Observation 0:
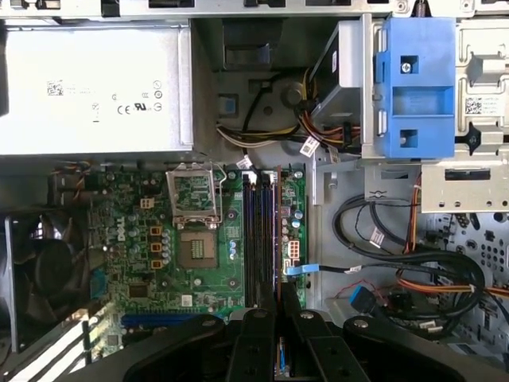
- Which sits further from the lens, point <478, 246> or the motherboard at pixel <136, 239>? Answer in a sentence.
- Of the motherboard at pixel <136, 239> and point <478, 246>, the more remote from the camera is the motherboard at pixel <136, 239>.
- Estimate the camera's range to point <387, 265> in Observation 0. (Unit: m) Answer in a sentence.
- Point <387, 265> in Observation 0 appears at a camera distance of 0.338 m.
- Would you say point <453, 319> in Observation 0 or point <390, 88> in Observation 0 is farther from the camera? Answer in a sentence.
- Of point <453, 319> in Observation 0 and point <390, 88> in Observation 0, the one with the larger depth is point <453, 319> in Observation 0.
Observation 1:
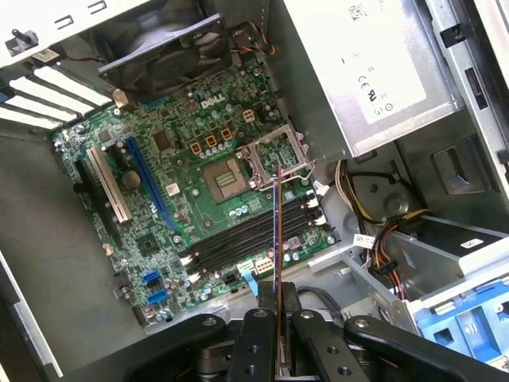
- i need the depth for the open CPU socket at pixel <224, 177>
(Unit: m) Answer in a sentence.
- In this image, the depth of the open CPU socket at pixel <224, 177> is roughly 0.348 m.
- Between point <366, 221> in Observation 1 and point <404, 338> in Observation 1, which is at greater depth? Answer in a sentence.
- Of point <366, 221> in Observation 1 and point <404, 338> in Observation 1, the more remote from the camera is point <366, 221> in Observation 1.
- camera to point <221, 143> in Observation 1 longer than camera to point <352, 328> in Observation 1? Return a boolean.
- true
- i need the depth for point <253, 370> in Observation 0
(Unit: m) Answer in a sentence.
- Measured from the camera, point <253, 370> in Observation 0 is 0.078 m away.
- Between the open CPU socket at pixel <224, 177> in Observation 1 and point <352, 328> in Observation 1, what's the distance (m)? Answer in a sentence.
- A string stretched from the open CPU socket at pixel <224, 177> in Observation 1 to point <352, 328> in Observation 1 would measure 0.260 m.
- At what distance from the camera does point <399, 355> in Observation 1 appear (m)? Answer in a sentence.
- Seen from the camera, point <399, 355> in Observation 1 lies at a depth of 0.092 m.
